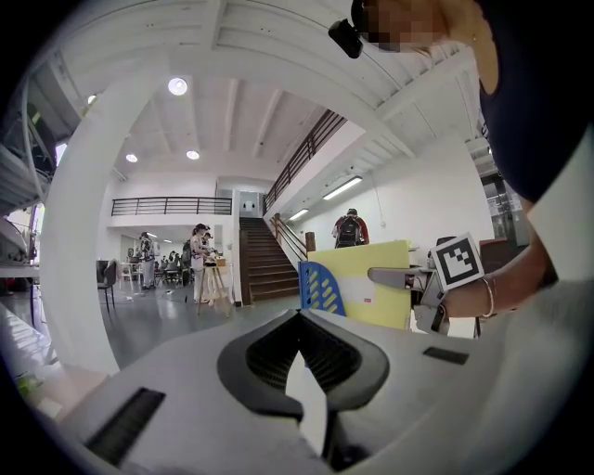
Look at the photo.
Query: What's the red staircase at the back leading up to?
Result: The staircase is brown rather than red, and it leads to an upper level with railings.
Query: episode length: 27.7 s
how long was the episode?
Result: 27.7 s
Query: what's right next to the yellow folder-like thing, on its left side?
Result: a blue piece with slots cut in it
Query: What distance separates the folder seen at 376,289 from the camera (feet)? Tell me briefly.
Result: Estimated at 0.8 feet.
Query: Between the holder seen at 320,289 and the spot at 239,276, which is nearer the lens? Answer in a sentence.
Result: It looks like the holder seen at 320,289 is nearer.
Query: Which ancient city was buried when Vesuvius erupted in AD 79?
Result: Pompeii was buried by the eruption, along with nearby Herculaneum.
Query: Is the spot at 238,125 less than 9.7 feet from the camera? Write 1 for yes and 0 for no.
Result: 0
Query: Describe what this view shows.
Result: A fisheye view over a dark gripper in a big white-walled hall, with someone at the right using another gripper with a square marker and other people in the background.
